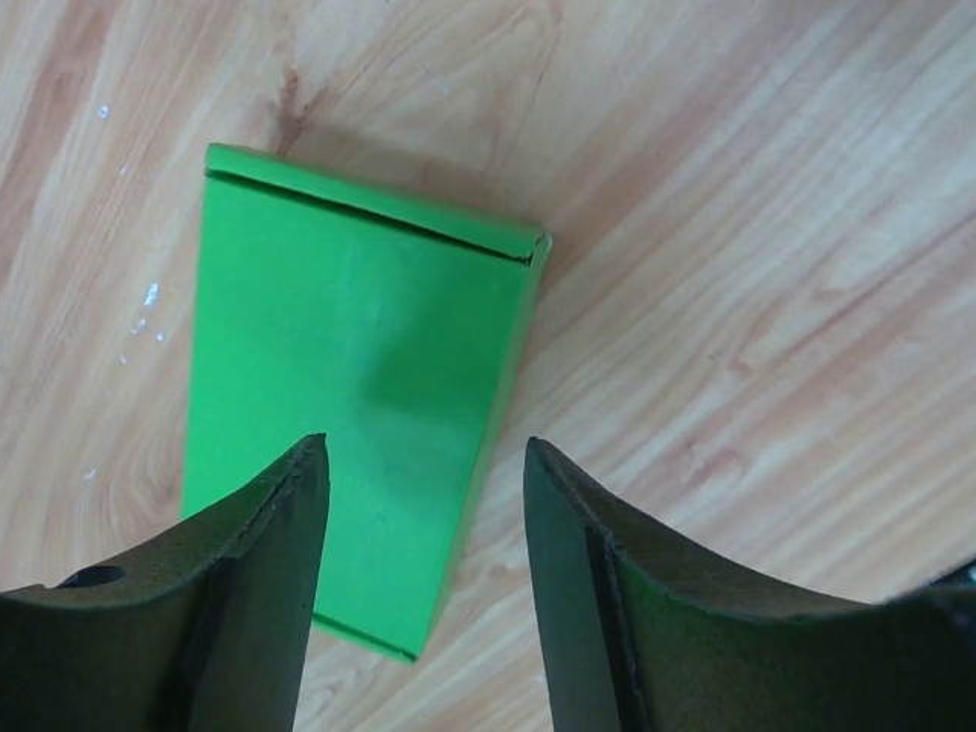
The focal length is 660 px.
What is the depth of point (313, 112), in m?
0.170
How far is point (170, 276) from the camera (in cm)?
20.0
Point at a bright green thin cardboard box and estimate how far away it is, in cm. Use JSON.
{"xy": [368, 282], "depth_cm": 15.1}
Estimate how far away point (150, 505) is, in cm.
23.4
